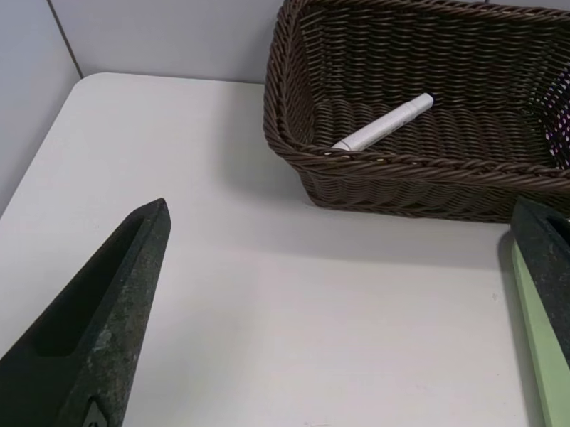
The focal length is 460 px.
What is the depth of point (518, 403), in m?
0.313
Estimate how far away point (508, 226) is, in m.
0.398
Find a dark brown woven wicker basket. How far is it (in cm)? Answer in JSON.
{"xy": [546, 127], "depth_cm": 45.0}
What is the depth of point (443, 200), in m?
0.363
